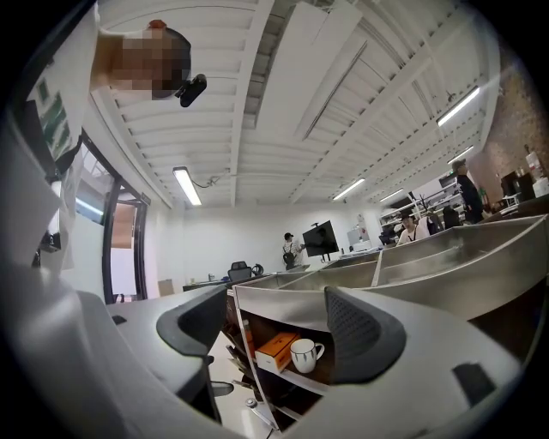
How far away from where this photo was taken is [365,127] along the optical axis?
1579 millimetres

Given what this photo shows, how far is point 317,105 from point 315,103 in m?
0.04

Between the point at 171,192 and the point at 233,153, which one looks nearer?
the point at 233,153

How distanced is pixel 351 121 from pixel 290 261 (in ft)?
10.97

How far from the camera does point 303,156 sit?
244.9 centimetres

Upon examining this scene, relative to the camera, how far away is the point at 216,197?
3.13 meters

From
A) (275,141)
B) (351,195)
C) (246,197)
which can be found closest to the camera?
(275,141)

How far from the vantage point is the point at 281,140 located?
1.97 metres

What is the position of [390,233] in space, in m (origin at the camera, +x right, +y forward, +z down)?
(4.824, 4.433, 0.528)

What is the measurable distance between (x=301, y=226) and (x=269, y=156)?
2.36m

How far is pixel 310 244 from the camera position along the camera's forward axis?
11.029ft

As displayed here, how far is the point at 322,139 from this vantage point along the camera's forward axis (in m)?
2.05

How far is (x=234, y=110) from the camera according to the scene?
119.0 centimetres

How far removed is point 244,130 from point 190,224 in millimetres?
2644

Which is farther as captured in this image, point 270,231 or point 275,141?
point 270,231

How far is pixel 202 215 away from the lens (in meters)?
3.18

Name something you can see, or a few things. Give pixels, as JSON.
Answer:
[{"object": "box", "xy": [276, 349]}]

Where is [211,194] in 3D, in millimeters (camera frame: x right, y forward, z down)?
(-1589, 2946, -660)
